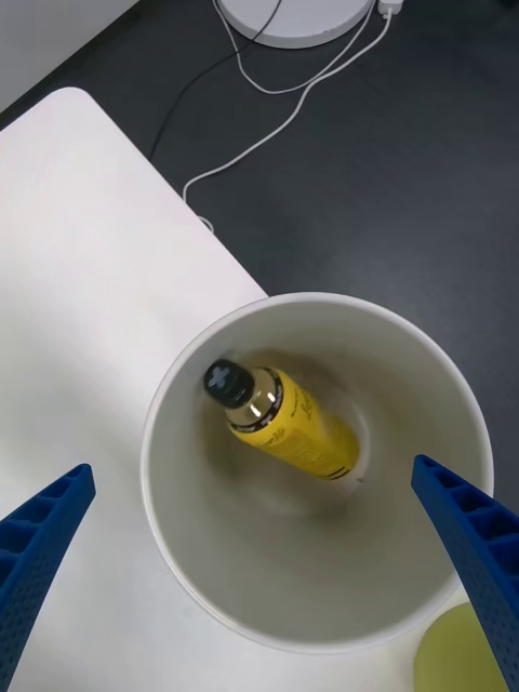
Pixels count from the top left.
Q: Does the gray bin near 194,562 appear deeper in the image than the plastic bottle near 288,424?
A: no
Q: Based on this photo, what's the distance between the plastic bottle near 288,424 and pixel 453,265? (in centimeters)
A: 115.1
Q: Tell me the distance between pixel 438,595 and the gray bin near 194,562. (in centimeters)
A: 14.4
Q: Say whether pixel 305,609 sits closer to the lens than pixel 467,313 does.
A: yes
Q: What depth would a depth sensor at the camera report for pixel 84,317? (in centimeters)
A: 52.8
